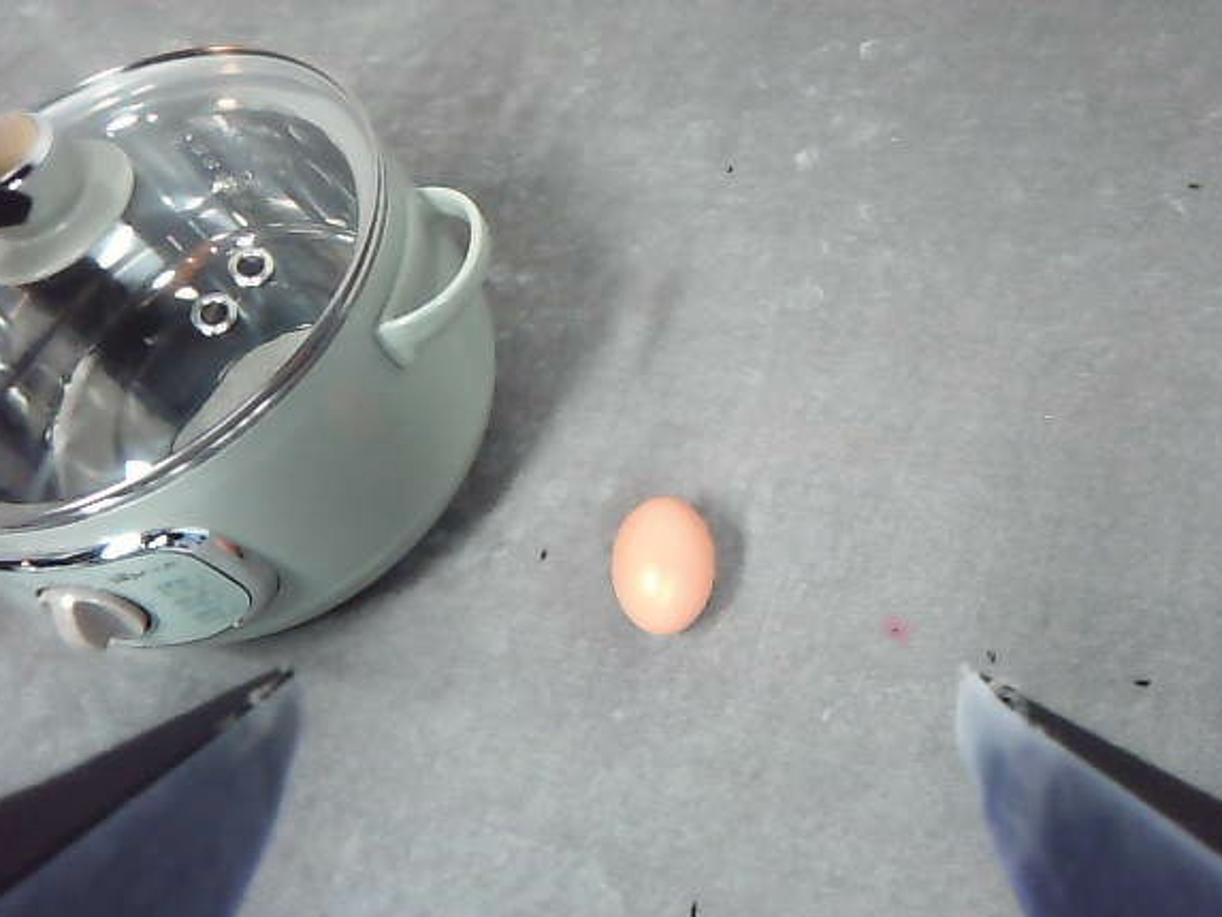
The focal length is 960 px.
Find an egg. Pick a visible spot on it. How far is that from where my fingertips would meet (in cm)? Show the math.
Where the fingertips would meet: at (660, 739), depth ≈ 12.3 cm
Egg: at (664, 566), depth ≈ 37.9 cm
Ahead = object depth - fingertip depth = 37.9 - 12.3 = 25.6 cm
Right of the fingertips ≈ 0.4 cm
Down from the fingertips ≈ -0.7 cm
Distance = √(ahead² + right² + down²) = √(25.6² + 0.4² + (-0.7)²) = 25.6 cm
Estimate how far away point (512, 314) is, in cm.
50.1
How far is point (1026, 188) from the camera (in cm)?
46.4
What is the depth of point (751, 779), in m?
0.369
